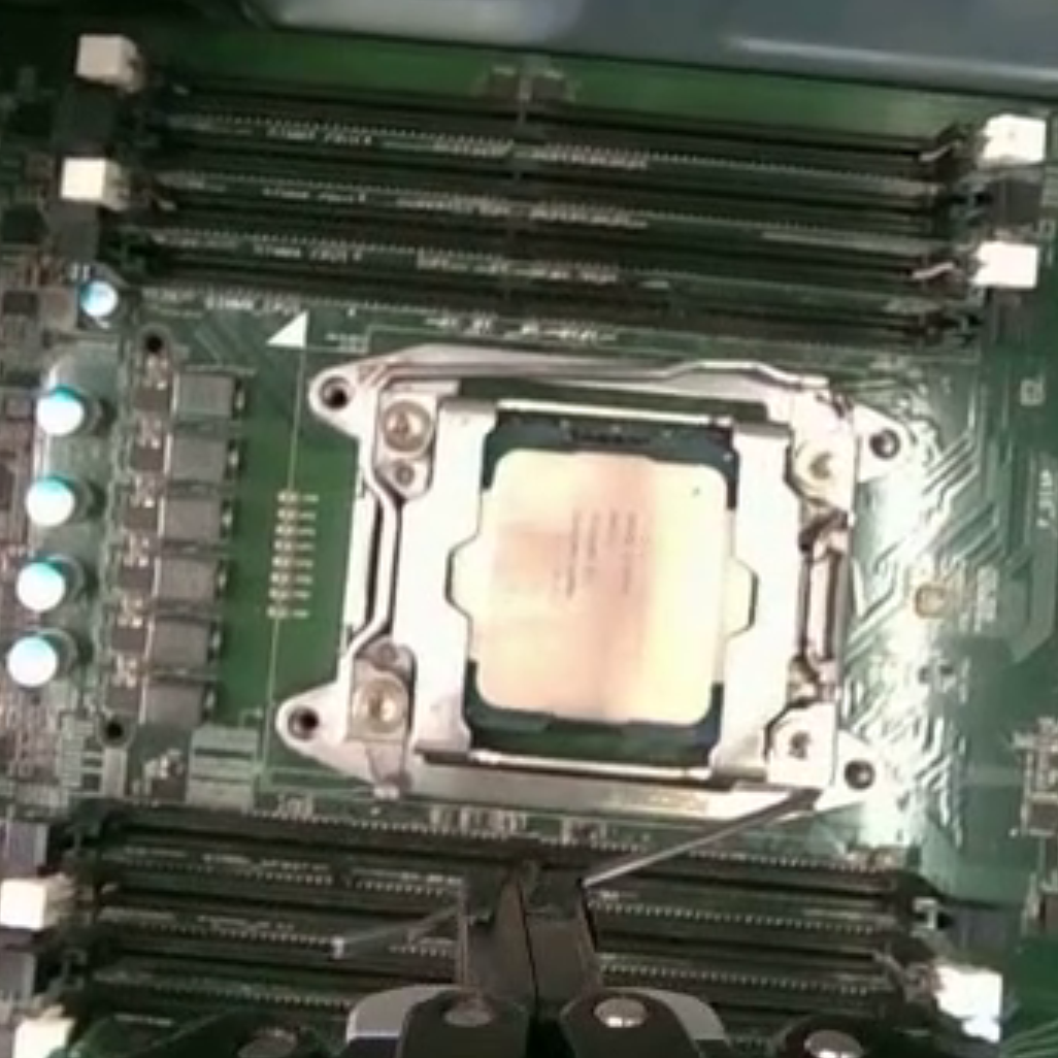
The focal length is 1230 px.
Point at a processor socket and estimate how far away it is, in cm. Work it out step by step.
Position in the image: (598, 549)
Endpoints: (349, 560), (839, 603)
Size in pixels = √((839 − 349)² + (603 − 560)²) = 492 px
Actual size ≈ 8.2 cm
Depth = focal length × actual size ÷ size in pixels = 1230 × 8.2 ÷ 492 = 20.5 cm
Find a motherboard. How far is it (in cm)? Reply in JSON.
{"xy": [372, 471], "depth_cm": 20.5}
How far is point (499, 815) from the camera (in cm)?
20.6
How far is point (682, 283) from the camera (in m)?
0.211
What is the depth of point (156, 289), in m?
0.210
